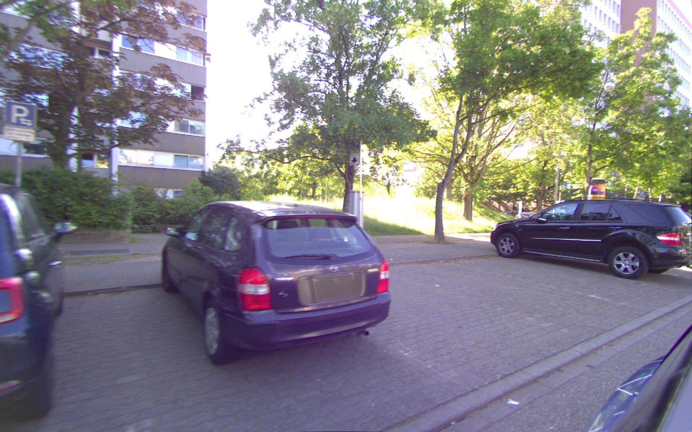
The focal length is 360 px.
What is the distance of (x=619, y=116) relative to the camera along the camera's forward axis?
17954mm

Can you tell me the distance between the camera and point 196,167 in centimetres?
3119

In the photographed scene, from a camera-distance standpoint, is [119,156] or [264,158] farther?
[119,156]

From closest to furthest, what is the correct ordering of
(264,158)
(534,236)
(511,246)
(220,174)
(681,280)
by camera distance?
(681,280)
(534,236)
(511,246)
(264,158)
(220,174)

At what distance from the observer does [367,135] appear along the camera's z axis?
10792mm

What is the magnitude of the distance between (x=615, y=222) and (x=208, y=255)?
9.03 metres

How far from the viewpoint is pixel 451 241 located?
12.8 m

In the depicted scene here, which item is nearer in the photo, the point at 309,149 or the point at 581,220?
the point at 581,220

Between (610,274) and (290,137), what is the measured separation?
13265 millimetres

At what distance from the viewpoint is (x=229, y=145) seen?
16292mm

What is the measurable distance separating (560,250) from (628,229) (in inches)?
62.5

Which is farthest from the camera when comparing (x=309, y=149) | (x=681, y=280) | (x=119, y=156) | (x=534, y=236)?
(x=119, y=156)

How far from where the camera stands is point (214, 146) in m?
16.4

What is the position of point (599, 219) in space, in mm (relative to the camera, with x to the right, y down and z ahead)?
(6250, 168, 8660)

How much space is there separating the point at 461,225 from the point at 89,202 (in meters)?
16.7

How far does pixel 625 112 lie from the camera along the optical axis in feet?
61.2

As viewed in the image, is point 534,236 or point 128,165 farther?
point 128,165

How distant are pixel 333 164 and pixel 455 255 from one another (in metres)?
8.73

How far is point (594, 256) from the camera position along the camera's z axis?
8.70 m

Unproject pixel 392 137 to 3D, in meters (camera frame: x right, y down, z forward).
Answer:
(1.53, -2.15, 10.74)

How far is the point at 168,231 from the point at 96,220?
743 cm

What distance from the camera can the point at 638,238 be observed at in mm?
7946

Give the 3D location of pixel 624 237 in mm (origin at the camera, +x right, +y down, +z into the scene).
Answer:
(6559, 577, 8280)
